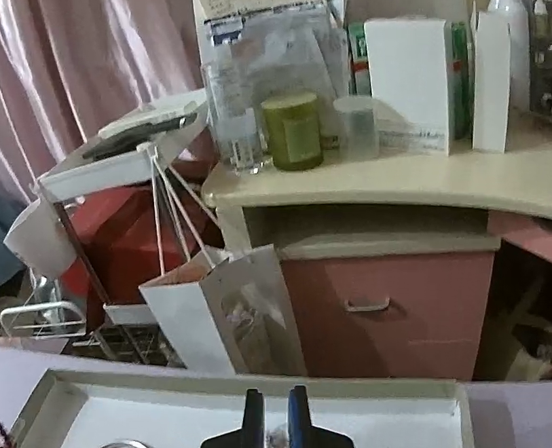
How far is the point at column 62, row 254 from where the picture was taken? 22.7 inches
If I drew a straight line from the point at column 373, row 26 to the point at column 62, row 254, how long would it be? 21.4 inches
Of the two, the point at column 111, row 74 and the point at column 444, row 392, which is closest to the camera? The point at column 444, row 392
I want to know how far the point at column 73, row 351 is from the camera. 28.9 inches
